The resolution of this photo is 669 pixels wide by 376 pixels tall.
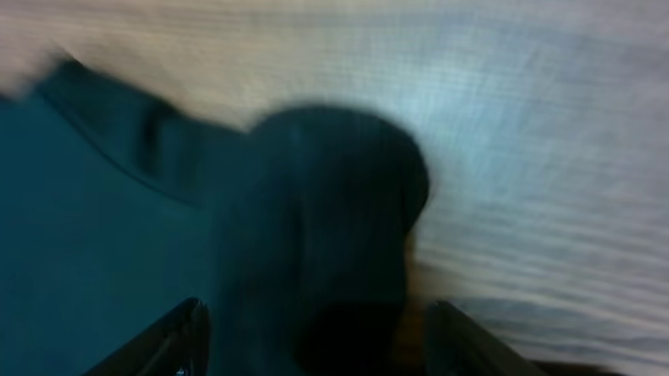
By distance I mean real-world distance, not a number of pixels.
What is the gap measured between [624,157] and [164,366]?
14.9 centimetres

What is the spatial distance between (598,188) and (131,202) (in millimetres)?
175

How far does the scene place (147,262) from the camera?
0.531ft

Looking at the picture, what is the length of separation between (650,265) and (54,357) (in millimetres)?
236

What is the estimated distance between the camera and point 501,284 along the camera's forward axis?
14.1 centimetres

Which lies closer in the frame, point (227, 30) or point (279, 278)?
point (279, 278)

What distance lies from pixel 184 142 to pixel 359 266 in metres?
0.086

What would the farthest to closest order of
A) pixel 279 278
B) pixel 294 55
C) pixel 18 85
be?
1. pixel 18 85
2. pixel 294 55
3. pixel 279 278

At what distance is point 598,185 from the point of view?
0.137 metres

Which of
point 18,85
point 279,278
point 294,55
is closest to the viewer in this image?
point 279,278

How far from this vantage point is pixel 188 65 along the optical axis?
0.164 meters

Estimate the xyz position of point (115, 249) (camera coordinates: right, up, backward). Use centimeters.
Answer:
(-9.4, -2.6, -16.6)

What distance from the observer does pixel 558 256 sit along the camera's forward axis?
5.45 inches

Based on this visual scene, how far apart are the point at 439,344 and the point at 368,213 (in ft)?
0.174

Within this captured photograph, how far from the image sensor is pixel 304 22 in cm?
15.6

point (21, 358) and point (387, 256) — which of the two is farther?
point (21, 358)

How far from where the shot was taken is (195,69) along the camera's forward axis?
6.45 inches

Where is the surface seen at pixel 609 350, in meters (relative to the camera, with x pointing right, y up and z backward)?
(0.090, -0.053, -0.135)

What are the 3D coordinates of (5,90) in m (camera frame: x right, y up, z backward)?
(-0.159, 0.047, -0.181)

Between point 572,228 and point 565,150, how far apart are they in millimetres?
27

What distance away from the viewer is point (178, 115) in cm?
16.4

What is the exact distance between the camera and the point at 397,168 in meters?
0.137

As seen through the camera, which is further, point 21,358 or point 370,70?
point 21,358
